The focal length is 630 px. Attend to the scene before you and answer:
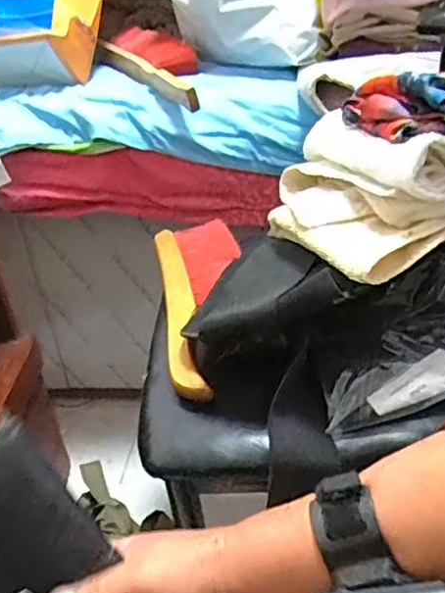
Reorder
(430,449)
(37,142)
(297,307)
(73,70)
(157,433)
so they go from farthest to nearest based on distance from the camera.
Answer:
1. (73,70)
2. (37,142)
3. (157,433)
4. (297,307)
5. (430,449)

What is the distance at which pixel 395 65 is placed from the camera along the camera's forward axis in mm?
812

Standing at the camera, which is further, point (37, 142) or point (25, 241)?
point (25, 241)

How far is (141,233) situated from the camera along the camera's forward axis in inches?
39.40

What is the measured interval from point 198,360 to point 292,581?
252mm

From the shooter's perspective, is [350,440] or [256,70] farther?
[256,70]

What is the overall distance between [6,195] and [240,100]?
1.171 ft

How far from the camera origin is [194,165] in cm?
86.4

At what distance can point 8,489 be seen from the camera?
0.373 meters

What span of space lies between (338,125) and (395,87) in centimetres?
7.7

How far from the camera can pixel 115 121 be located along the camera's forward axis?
85.2cm

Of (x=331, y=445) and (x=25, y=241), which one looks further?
(x=25, y=241)

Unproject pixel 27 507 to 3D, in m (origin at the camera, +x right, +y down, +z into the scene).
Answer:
(-0.117, 0.127, 0.374)

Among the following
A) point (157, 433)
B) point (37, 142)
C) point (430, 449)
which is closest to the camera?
point (430, 449)

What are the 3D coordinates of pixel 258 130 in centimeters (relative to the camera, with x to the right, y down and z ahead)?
(4.8, -22.1, 85.3)

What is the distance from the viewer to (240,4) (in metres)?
0.879

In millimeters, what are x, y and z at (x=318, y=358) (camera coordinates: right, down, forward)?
(84, 55, 559)

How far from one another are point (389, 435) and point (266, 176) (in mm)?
450

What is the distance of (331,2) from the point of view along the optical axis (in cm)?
86.3

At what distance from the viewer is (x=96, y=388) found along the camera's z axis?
47.43 inches

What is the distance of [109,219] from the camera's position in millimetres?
995

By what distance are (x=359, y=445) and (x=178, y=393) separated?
16.6cm

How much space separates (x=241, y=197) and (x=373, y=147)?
38.0cm
